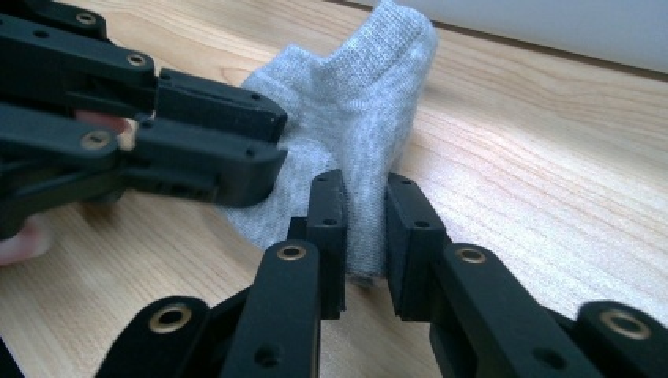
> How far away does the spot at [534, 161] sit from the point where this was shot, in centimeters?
About 12.0 centimeters from the camera.
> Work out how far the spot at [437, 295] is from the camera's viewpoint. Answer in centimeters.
Somewhere near 7.0 centimeters.
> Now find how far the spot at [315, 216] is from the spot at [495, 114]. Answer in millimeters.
They're about 95 millimeters apart.
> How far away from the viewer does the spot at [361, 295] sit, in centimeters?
Maybe 10.5 centimeters.
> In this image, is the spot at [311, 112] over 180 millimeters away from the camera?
nope
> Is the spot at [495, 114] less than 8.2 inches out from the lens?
yep
